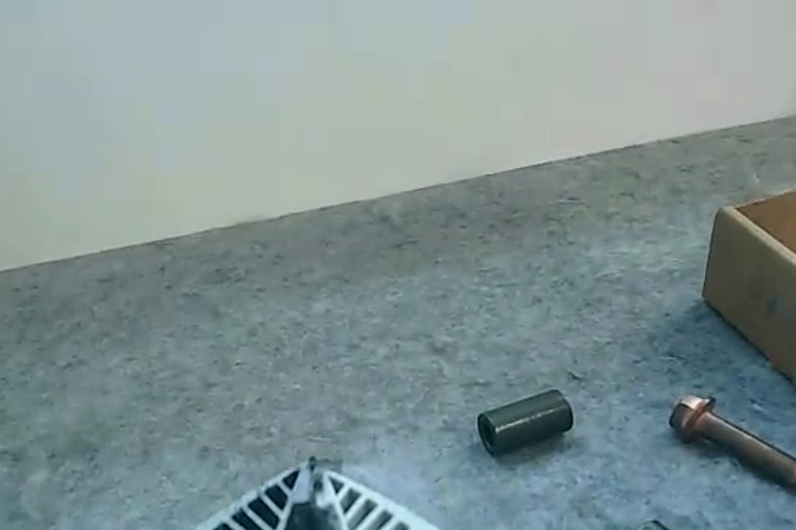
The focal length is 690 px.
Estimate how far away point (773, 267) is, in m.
0.29
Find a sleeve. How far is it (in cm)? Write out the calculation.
Location: (525, 421)
Edges: (481, 437), (570, 406)
Size in pixels = sqrt((570 - 481)^2 + (437 - 406)^2) = 94 px
Actual size: about 3.7 cm
Distance = focal length * actual size / size in pixels = 690 * 3.7 / 94 = 27.2 cm
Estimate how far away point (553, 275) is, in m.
0.38
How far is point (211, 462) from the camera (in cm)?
29.4
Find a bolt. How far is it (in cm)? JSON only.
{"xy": [761, 450], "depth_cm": 25.7}
